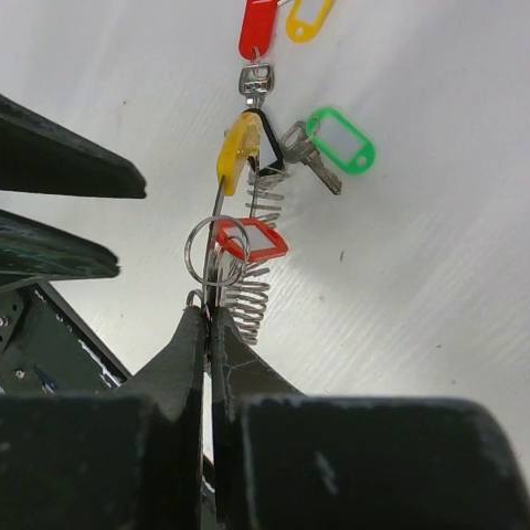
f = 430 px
Operator: Which direction, right or left, do you sweep the yellow tag seen at 307,17 to get it closer to the gripper, as the camera sees it?
Robot: left
Operator: Of the gripper's right or left sides in the wrist camera view, which one has the silver key seen at 297,146?
Robot: right
Operator: Sweeping the green-tagged key seen at 339,140 away from the red tag seen at 257,38 means moving it which way in the image, right or left?
Robot: right
